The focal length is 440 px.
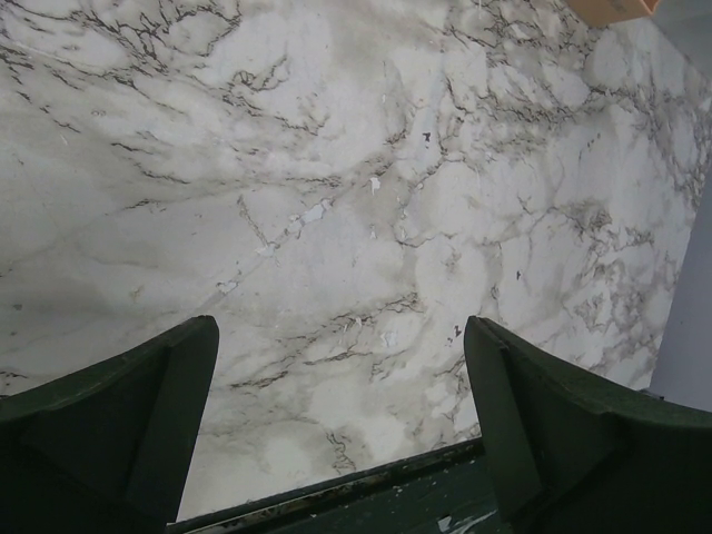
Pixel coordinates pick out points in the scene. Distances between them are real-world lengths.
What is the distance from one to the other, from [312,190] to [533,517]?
161 millimetres

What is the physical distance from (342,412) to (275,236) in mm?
115

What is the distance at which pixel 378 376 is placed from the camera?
0.27 metres

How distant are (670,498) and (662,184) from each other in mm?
577

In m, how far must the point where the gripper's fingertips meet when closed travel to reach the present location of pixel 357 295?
0.10

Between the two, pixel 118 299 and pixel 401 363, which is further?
pixel 401 363

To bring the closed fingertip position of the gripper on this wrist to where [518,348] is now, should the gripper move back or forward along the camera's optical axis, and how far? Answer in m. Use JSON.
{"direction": "back", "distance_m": 0.040}

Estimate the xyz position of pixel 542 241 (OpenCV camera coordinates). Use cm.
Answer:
(15.2, -2.5, 36.2)

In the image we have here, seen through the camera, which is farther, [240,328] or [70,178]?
[240,328]

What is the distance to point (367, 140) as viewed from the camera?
22.6cm

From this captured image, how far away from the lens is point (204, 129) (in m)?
0.17

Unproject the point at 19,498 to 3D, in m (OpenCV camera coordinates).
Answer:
(-0.050, 0.033, 0.063)

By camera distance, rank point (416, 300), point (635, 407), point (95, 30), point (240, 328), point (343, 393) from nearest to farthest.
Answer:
point (635, 407), point (95, 30), point (240, 328), point (343, 393), point (416, 300)

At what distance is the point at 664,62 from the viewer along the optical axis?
1.465ft

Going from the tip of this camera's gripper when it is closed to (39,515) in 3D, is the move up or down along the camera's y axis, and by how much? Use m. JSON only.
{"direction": "down", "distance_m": 0.020}

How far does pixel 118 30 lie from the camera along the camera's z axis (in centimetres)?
14.8

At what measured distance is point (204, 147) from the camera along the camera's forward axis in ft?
0.57

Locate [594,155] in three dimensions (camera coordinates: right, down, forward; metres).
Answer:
(0.212, -0.106, 0.390)

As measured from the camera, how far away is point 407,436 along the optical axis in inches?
11.85

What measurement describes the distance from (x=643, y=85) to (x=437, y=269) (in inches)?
12.92

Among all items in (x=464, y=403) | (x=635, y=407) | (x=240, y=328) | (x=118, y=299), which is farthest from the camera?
(x=464, y=403)

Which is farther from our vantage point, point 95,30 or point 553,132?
point 553,132

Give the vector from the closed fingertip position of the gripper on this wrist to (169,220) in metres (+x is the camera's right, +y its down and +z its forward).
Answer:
(-0.069, -0.039, 0.023)

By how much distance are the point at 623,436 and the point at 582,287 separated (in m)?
0.41

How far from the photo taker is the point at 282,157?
197 mm

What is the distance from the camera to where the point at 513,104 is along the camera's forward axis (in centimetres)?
29.8

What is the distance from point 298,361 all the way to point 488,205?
0.17 metres
